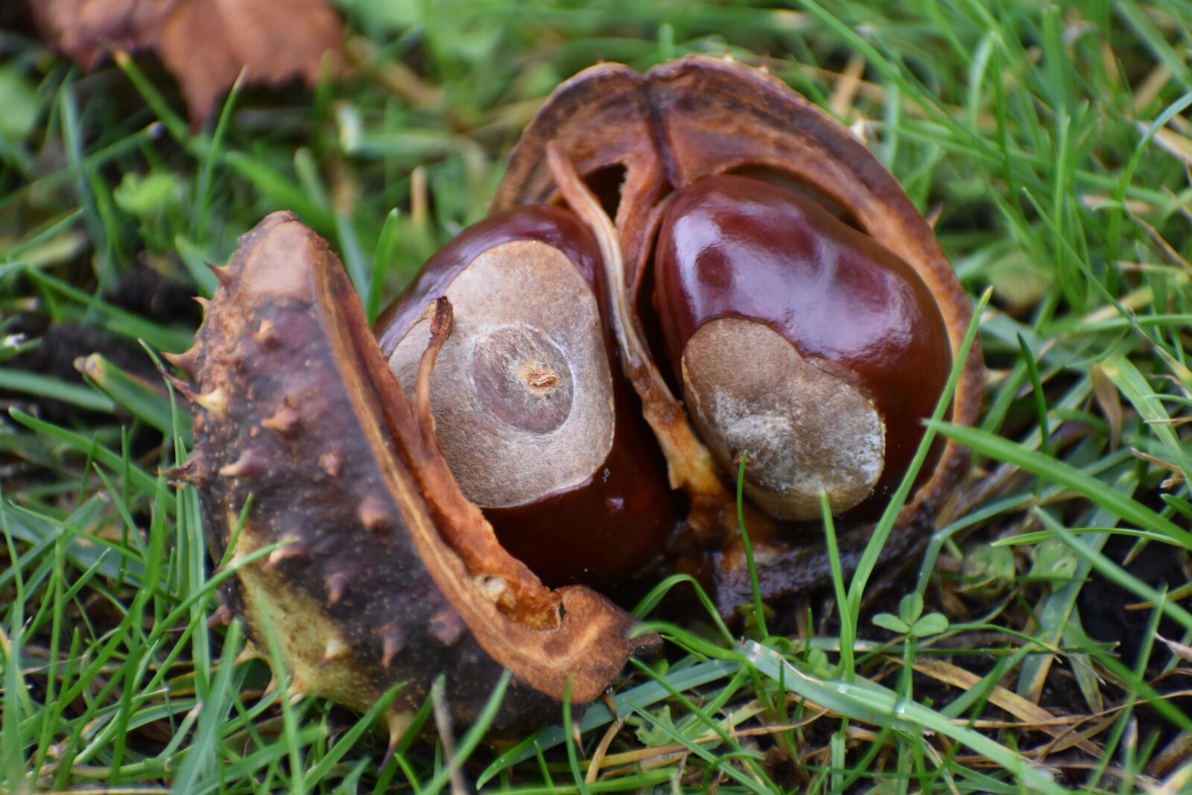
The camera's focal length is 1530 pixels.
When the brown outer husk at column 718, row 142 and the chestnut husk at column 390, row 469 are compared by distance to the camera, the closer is the chestnut husk.
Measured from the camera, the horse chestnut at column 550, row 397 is 125mm away.
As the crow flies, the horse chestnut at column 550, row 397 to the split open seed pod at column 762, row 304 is 19mm.
